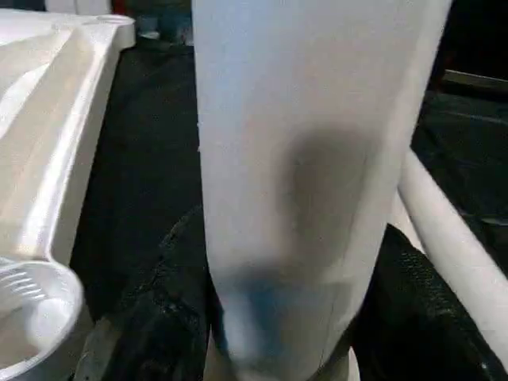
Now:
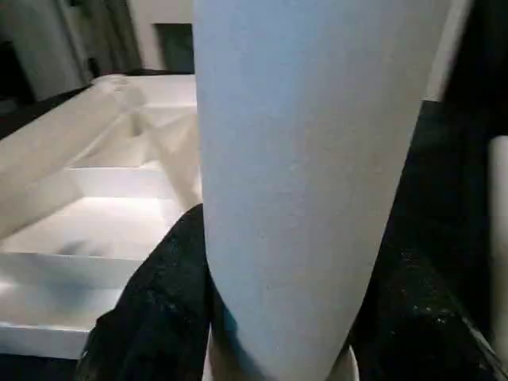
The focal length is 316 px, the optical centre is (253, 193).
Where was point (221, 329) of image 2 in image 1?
on the gripper
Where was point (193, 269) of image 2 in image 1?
on the gripper
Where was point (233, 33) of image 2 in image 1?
out of view
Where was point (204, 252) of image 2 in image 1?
on the gripper
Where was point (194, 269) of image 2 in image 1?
on the gripper
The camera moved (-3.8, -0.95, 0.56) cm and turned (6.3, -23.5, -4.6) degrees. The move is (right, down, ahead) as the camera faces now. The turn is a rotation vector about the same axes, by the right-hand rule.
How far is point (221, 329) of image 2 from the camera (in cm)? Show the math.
Same point in image 1: it moves with the camera, so can't triangulate
Estimated depth ≈ 7.5 cm
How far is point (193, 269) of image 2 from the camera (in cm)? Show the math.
Same point in image 1: it moves with the camera, so can't triangulate
Estimated depth ≈ 6.8 cm
